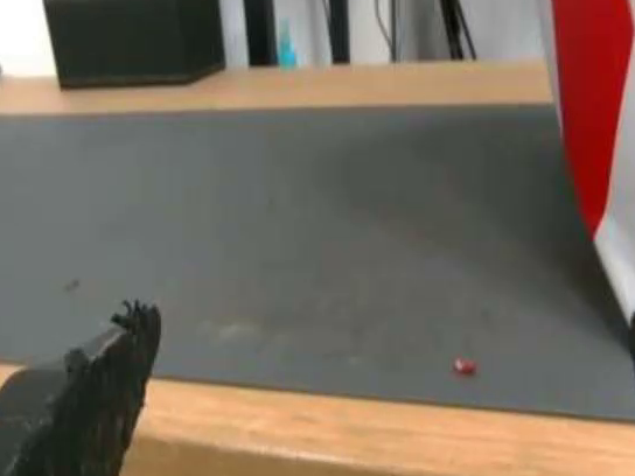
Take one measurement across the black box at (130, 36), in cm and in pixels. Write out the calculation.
Physical span ≈ 22.9 cm
Endpoints: (51, 43), (221, 28)
Span in pixels = √((221 − 51)² + (43 − 28)²) = 171 px
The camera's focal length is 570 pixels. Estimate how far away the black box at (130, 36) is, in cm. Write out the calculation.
Distance from the camera = focal length × physical span ÷ span in pixels = 570 × 22.9 ÷ 171 = 76.3 cm
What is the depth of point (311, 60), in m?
1.407
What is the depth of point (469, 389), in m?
0.233
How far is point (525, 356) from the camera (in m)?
0.246
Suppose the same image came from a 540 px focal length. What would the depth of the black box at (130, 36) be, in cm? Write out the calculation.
Distance from the camera = focal length × physical span ÷ span in pixels = 540 × 22.9 ÷ 171 = 72.3 cm
